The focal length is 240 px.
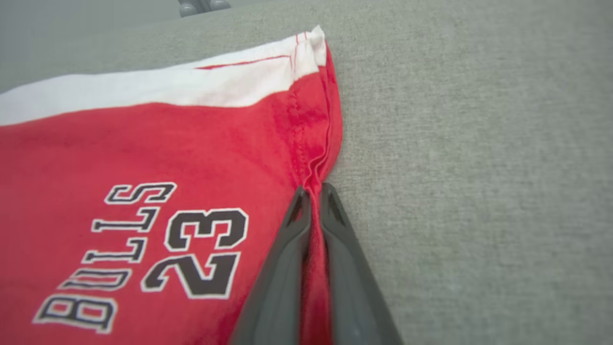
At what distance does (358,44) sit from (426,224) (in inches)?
4.30

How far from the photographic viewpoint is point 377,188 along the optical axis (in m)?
0.097

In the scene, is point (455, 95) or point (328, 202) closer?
point (328, 202)

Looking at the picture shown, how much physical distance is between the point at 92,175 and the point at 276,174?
9.2cm

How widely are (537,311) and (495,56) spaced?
120 mm

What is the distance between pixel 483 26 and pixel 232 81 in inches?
5.86

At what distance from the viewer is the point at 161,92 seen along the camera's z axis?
0.449ft

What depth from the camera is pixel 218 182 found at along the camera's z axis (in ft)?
0.340

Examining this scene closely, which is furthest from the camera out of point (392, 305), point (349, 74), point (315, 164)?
point (349, 74)

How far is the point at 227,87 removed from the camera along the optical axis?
0.422 feet

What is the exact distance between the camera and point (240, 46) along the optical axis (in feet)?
0.509

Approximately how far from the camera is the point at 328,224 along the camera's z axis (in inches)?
3.12

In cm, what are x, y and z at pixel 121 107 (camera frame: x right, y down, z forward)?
(-11.0, -3.8, 13.7)

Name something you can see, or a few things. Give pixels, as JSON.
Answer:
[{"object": "red shorts", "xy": [158, 143]}, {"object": "printed number", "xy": [201, 249]}]

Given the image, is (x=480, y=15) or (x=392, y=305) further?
(x=480, y=15)

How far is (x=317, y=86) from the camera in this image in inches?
4.54

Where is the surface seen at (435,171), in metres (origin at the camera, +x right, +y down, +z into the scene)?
(0.054, 0.000, 0.097)

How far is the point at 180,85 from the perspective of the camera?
0.137m
